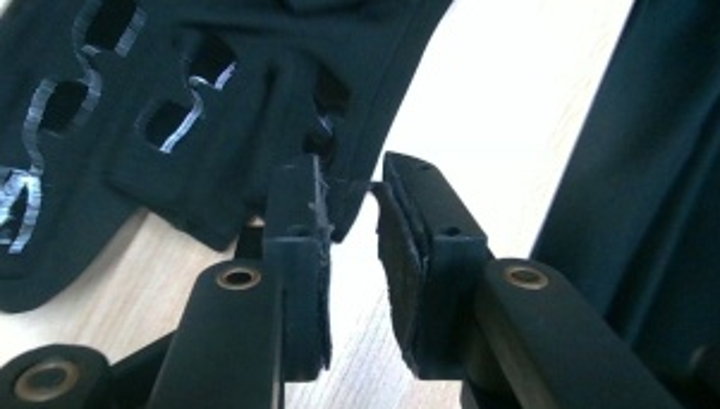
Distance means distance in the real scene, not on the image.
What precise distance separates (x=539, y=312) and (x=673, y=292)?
157 mm

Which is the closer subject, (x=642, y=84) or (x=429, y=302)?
(x=429, y=302)

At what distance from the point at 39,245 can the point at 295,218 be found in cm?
6.4

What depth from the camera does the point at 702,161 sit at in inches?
8.09

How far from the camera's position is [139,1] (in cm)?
11.8

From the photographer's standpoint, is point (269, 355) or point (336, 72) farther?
point (336, 72)

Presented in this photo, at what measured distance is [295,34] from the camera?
0.433ft

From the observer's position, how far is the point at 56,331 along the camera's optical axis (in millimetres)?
121

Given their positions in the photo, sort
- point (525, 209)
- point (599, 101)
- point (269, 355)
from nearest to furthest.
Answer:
point (269, 355) < point (525, 209) < point (599, 101)

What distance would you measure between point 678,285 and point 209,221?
0.561 ft

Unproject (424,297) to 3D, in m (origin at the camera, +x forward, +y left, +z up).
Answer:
(0.084, -0.010, -0.015)

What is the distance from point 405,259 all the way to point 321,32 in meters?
0.072

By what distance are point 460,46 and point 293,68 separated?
0.061m

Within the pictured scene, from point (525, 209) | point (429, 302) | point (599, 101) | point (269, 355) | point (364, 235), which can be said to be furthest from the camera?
point (599, 101)

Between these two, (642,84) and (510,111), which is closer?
(510,111)

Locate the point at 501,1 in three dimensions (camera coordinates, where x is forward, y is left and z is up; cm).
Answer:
(17.2, -4.5, 6.5)

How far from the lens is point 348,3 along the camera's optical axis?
0.138 meters

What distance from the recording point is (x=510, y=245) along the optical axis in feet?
0.556

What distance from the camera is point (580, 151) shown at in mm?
203

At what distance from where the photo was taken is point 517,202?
0.171m

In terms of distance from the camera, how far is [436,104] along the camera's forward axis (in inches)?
6.37

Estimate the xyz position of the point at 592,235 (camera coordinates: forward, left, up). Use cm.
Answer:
(19.9, -8.5, -1.2)

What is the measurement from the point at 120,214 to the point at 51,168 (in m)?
0.018
